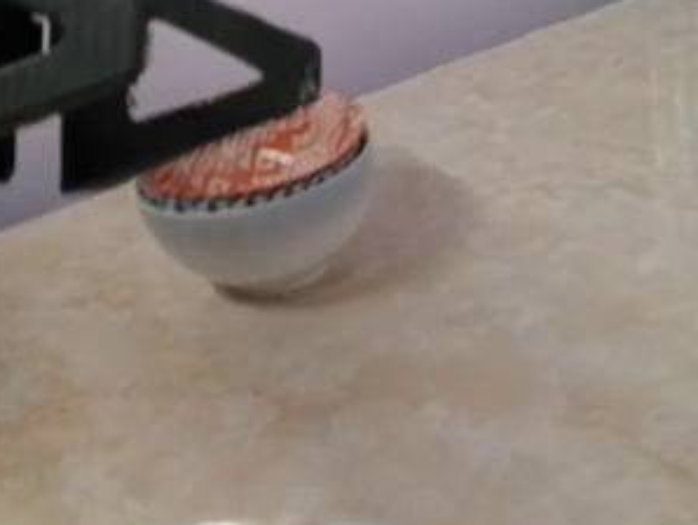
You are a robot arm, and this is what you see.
does point x=247, y=519 sit closer to the lens than point x=24, y=322 does
Yes.
300 millimetres: is point x=600, y=383 farther than that from the camera?
Yes.
Tell me how far it is between point x=544, y=106 and point x=600, y=383. [millimetres] Roughly is fine. Write numbers in words.
Two hundred seventy-six millimetres.
